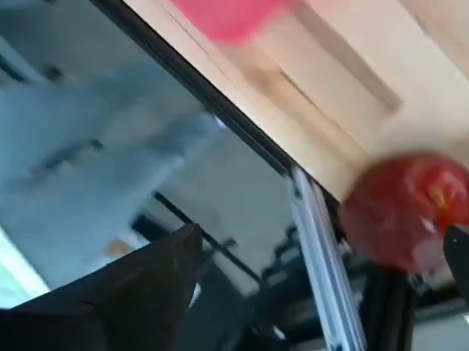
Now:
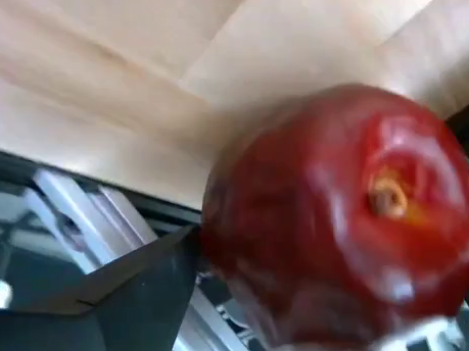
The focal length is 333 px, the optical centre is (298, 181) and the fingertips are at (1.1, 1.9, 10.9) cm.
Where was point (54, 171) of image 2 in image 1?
[301, 169]
